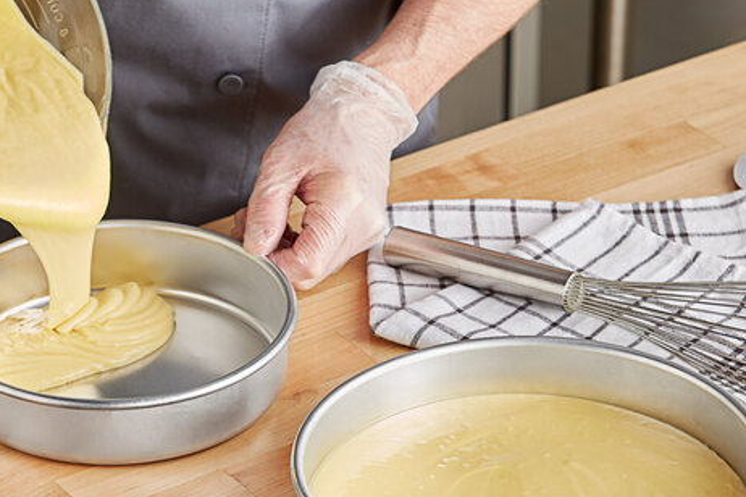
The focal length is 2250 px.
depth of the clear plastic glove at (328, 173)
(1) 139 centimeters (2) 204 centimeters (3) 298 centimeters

(1)

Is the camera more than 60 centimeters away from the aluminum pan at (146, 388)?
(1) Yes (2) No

(1)

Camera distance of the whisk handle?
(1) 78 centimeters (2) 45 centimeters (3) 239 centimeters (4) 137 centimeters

(4)

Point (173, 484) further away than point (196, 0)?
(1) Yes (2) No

(2)

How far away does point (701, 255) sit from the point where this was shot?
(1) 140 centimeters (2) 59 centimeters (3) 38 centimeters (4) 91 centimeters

(1)

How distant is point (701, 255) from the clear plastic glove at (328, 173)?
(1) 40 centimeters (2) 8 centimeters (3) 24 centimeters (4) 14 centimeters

(3)

